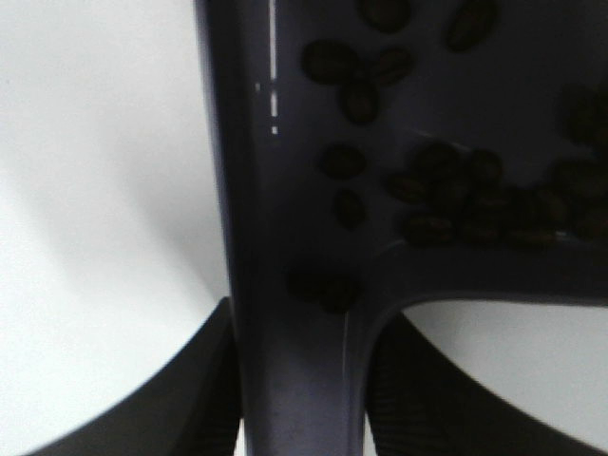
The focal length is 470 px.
Looking at the spot at pixel (389, 42) and the spot at pixel (270, 360), the one further back is the spot at pixel (270, 360).
Looking at the spot at pixel (199, 346) and the coffee beans at (446, 190), the one further back is the coffee beans at (446, 190).
The spot at pixel (263, 299) appears at a camera distance of thirteen centimetres.
The spot at pixel (525, 162) has a depth from the camera of eleven centimetres.
The spot at pixel (304, 287) sits twelve centimetres from the camera.
The camera sees the spot at pixel (247, 322) at a depth of thirteen centimetres.
